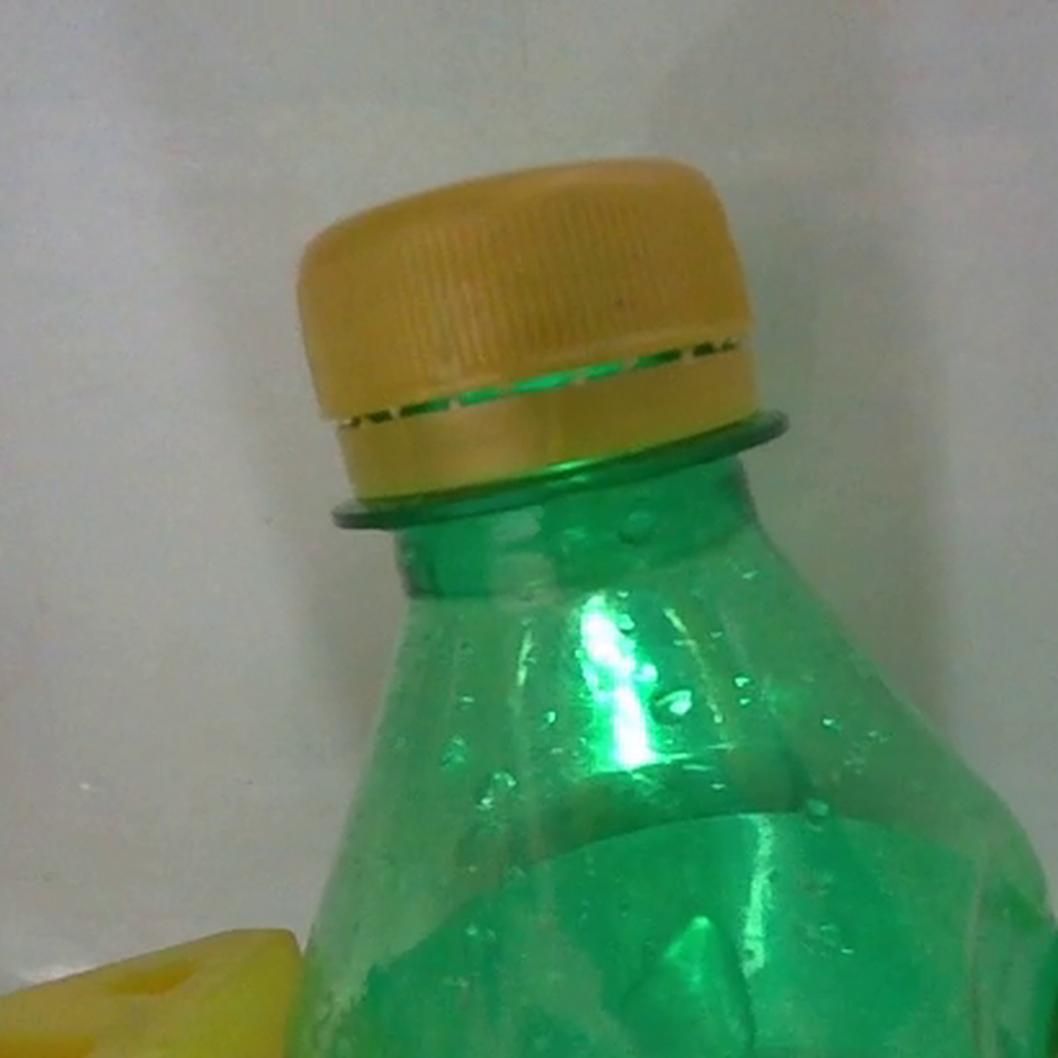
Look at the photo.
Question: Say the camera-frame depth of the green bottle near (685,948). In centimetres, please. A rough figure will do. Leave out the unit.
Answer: 7

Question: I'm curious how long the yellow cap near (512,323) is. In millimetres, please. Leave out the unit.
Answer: 33

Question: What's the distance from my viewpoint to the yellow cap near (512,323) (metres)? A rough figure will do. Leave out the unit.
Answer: 0.07

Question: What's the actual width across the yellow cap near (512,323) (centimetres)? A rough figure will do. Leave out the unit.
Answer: 2

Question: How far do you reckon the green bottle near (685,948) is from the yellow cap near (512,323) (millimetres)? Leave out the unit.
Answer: 43

